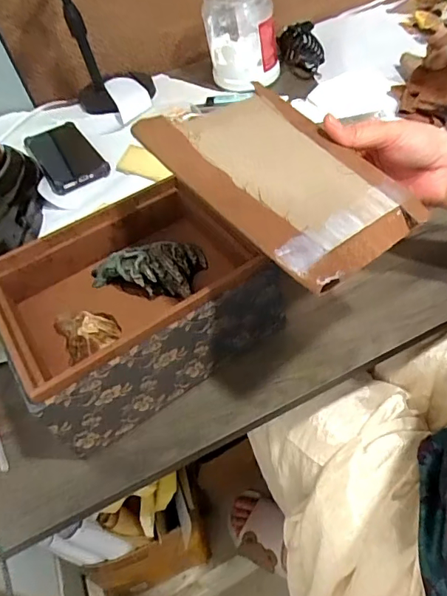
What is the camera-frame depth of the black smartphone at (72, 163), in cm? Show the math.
Edge pixels: (49, 129), (86, 185)
True size across the view ≈ 9.8 cm
Size in the image = √((86 − 49)² + (185 − 129)²) = 67 px
Focal length ≈ 470 px
Depth = focal length × true size / size in the image = 470 × 9.8 / 67 = 68.7 cm
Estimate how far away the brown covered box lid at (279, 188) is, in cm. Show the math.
Edge pixels: (143, 118), (339, 281)
True size across the view ≈ 19.4 cm
Size in the image = √((339 − 143)² + (281 − 118)²) = 255 px
Depth = focal length × true size / size in the image = 470 × 19.4 / 255 = 35.8 cm
